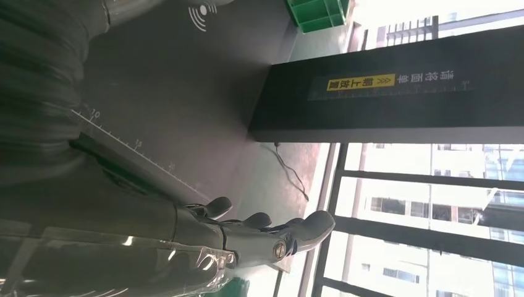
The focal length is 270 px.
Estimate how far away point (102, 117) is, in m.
0.237
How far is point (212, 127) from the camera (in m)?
0.361
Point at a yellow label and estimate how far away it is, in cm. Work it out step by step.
Position in the image: (380, 80)
Edge pixels: (328, 85), (395, 79)
Apparent span = √((395 - 328)² + (85 - 79)²) = 67 px
Actual span ≈ 9.2 cm
Depth = focal length × actual span / apparent span = 270 × 9.2 / 67 = 37.1 cm
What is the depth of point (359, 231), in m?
2.944
